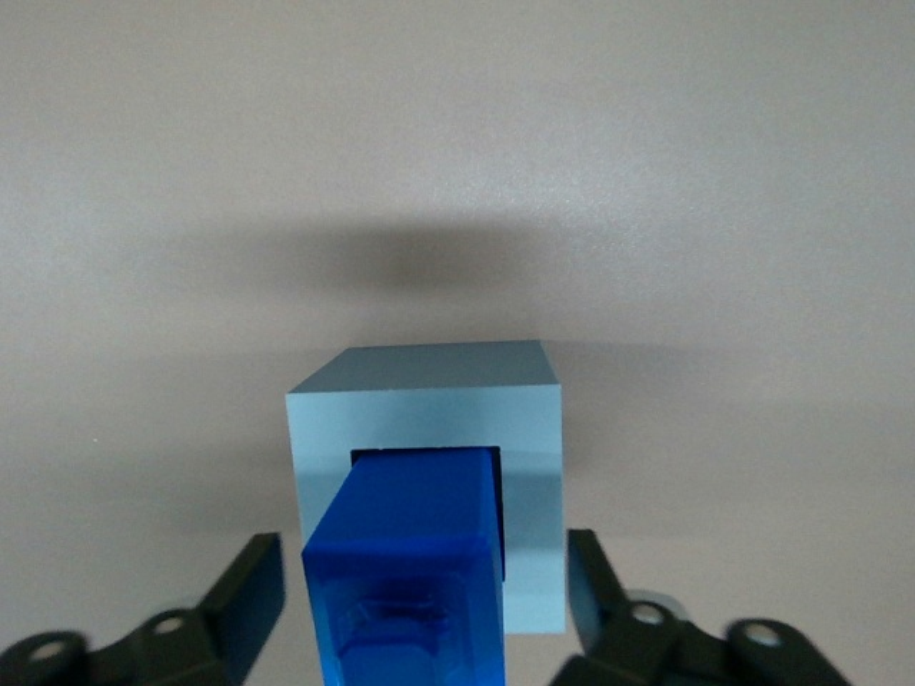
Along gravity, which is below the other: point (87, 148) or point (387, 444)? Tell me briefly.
The one that's lower is point (87, 148).
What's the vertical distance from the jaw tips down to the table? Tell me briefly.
The tool tip's height over the table is 0.112 meters.
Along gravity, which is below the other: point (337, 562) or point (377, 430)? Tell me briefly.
The one that's lower is point (377, 430).
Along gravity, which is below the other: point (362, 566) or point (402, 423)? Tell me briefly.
The one that's lower is point (402, 423).
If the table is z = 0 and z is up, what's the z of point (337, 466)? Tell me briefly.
Point (337, 466) is 0.078 meters above the table.
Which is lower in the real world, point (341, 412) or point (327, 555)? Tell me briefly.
Of point (341, 412) and point (327, 555), point (341, 412) is lower.
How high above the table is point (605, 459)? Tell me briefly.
Measured up from the table, point (605, 459) is at 0.000 meters.
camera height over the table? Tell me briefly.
The camera is 0.255 meters above the table.
